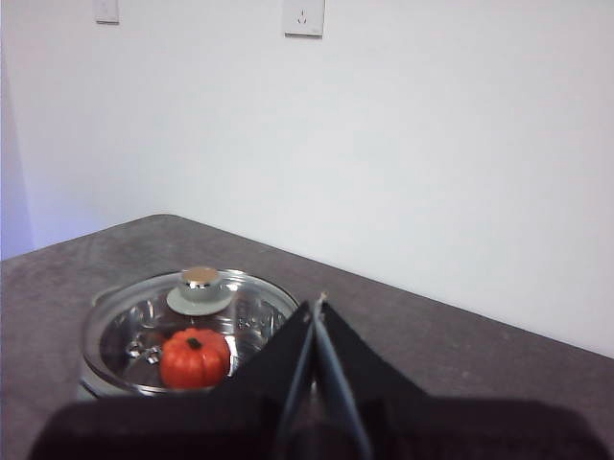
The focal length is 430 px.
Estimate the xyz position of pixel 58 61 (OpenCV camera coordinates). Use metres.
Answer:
(-0.702, -0.457, 1.187)

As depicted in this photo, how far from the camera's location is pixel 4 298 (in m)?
0.72

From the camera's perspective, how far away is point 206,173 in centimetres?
105.6

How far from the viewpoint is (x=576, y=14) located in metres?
0.62

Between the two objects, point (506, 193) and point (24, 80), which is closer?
point (506, 193)

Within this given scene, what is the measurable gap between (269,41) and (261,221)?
1.281ft

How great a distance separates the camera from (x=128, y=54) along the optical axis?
1.06 m

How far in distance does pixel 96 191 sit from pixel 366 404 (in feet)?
4.49

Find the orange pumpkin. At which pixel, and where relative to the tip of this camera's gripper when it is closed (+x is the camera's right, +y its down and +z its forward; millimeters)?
(194, 357), offset (-132, 117, 343)

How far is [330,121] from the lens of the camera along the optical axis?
2.814 feet

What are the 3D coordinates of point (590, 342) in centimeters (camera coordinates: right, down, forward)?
(47.1, 19.5, 74.2)

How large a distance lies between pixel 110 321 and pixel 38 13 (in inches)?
43.01

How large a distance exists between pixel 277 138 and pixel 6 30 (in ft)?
3.18

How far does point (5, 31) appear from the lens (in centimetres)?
126.3

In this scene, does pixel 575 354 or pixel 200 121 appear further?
pixel 200 121

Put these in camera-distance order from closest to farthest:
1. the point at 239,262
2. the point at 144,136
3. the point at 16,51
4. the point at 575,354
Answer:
1. the point at 575,354
2. the point at 239,262
3. the point at 144,136
4. the point at 16,51

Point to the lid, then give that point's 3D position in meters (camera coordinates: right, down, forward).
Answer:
(245, 310), at (-0.091, 0.108, 0.566)

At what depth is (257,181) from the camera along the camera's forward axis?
99.0cm

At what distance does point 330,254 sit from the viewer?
95.3 cm
